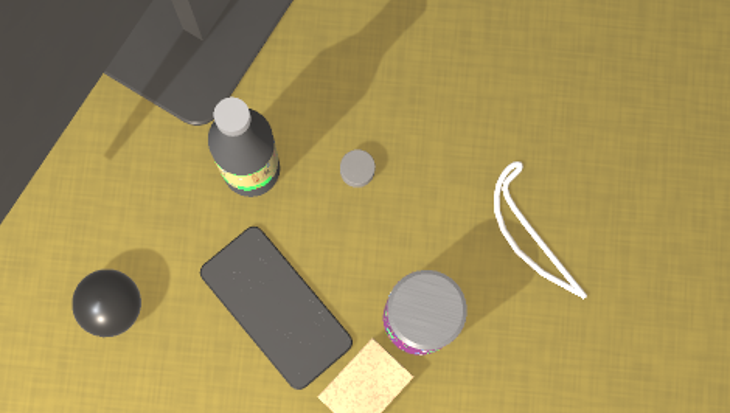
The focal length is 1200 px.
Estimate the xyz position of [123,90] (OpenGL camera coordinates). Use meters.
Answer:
(-0.252, 0.121, -1.249)

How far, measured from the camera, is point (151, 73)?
1243 millimetres

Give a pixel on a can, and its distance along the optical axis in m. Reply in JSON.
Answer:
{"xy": [424, 312], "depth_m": 1.108}

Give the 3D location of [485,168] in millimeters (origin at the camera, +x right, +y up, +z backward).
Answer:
(125, 39, -1244)

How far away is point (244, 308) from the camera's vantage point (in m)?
1.21

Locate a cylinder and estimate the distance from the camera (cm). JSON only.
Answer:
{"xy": [358, 168], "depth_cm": 122.0}

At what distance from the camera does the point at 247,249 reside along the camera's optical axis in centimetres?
121.6

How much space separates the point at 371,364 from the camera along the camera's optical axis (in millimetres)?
1181

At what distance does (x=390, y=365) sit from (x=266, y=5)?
39.7 centimetres

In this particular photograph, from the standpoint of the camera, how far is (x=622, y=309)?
4.011 feet

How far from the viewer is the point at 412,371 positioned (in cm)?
120.8

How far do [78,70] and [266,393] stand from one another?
376 millimetres

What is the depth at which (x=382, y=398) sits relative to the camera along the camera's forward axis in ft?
3.86

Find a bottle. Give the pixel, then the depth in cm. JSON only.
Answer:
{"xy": [244, 148], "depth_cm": 106.6}

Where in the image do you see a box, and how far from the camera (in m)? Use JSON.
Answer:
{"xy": [365, 387], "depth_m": 1.177}

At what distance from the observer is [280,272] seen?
121.3 centimetres
